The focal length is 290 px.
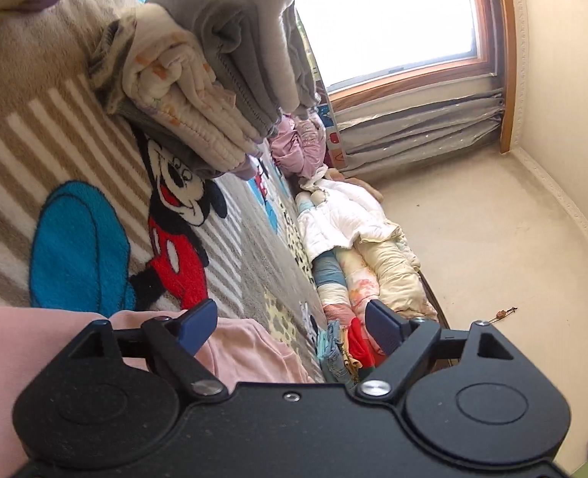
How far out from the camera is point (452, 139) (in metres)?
1.875

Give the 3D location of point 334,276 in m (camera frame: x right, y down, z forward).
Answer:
(0.155, 0.141, 1.073)

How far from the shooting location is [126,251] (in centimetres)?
16.9

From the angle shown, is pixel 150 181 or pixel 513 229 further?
pixel 513 229

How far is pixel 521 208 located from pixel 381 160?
3.782 feet

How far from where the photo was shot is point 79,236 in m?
0.129

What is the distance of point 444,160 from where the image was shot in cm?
206.8

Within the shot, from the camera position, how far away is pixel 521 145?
180.8 centimetres

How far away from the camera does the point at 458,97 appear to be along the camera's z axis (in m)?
1.653

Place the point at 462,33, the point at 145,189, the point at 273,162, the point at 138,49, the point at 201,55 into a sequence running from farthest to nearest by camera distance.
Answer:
1. the point at 462,33
2. the point at 273,162
3. the point at 145,189
4. the point at 201,55
5. the point at 138,49

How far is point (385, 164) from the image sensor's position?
196.9 centimetres

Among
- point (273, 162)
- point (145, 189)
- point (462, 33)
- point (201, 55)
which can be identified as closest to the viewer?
point (201, 55)

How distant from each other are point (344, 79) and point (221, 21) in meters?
1.767

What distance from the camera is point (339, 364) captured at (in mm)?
625

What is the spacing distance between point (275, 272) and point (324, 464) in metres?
0.511

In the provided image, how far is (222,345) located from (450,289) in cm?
163.1

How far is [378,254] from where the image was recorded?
1099 millimetres

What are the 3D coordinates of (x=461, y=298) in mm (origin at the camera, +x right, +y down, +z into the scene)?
(991, 350, 1444)

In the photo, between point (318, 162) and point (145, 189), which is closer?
point (145, 189)

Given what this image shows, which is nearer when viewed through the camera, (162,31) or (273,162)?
(162,31)

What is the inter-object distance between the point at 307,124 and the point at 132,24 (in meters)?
1.383

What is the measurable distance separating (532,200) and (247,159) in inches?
88.76

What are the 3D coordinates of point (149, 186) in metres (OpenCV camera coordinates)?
(-0.127, -0.046, 0.225)
